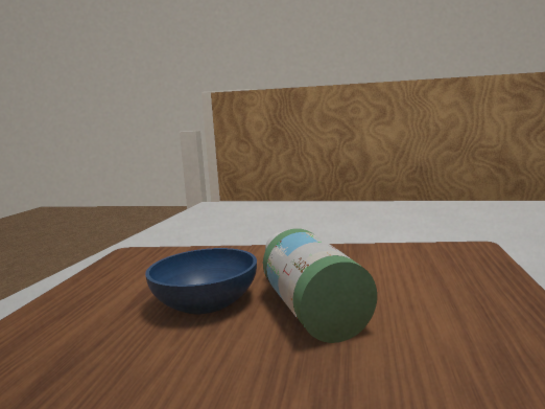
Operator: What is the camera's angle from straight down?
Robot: 78°
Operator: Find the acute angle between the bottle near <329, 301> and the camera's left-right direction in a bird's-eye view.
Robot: 74°
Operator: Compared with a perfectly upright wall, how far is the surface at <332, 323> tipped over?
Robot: 0°
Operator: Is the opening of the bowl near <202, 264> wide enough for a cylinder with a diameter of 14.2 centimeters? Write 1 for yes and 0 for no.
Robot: 0
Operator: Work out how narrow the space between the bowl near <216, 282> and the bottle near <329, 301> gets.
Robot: 0.5 centimeters
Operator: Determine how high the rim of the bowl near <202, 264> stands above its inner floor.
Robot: 2.9 centimeters
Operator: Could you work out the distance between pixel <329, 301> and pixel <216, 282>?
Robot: 9.1 centimeters
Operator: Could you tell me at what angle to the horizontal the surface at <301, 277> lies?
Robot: 52°
